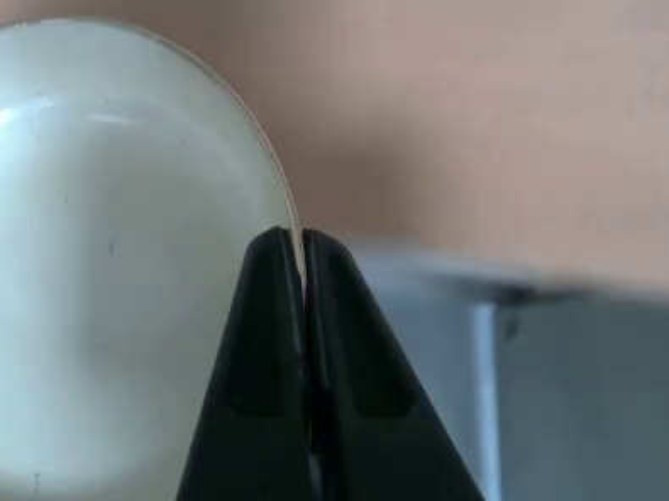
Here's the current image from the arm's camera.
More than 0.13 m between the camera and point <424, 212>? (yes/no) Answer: yes
